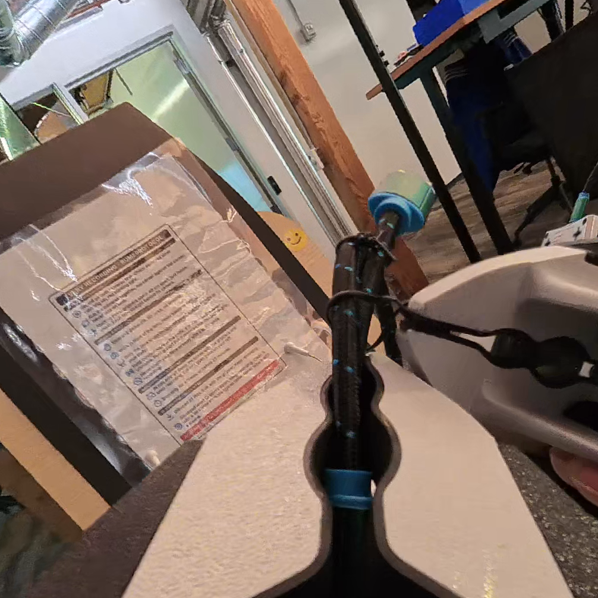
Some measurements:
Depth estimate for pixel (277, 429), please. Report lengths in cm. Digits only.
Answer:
9.6
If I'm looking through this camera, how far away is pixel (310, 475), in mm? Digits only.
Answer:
83
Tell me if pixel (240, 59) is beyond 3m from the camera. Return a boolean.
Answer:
true
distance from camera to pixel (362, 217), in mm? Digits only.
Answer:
3247
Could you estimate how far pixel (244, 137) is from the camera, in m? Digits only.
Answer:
4.391
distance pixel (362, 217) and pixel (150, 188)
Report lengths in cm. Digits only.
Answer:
282.2
